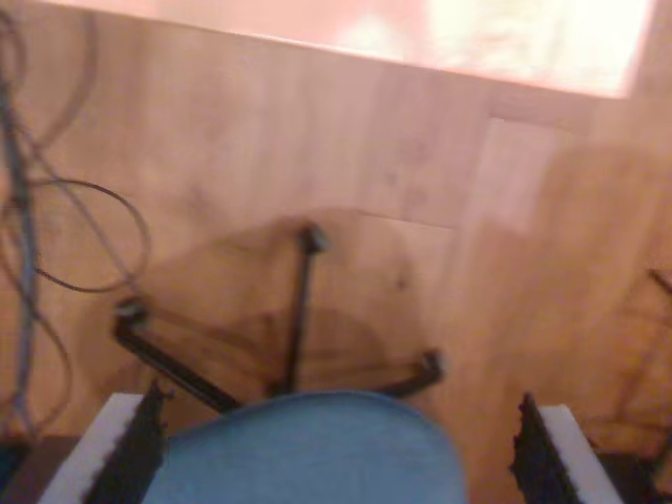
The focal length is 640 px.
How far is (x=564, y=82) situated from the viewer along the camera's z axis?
36.9 centimetres

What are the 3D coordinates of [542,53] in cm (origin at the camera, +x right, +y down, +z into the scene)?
(11.1, -11.0, 36.0)

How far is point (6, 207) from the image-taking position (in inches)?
34.27

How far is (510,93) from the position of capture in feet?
2.48

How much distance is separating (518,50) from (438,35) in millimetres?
46

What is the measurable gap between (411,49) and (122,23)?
51.0 centimetres

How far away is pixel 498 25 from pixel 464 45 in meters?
0.02

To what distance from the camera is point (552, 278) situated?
899 millimetres

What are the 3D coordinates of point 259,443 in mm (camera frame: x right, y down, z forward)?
(-52, 120, 399)

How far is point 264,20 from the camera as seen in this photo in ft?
1.12

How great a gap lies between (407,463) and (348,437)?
0.150 feet

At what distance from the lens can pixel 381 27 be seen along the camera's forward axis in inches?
13.62

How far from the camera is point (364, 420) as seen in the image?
0.41 metres

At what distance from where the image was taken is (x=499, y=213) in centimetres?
84.6

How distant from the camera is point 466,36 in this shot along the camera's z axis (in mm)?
352

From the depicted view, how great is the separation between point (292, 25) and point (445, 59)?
86 millimetres

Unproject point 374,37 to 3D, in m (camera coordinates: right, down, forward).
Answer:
(0.016, -0.115, 0.348)

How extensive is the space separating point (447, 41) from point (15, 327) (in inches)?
33.69
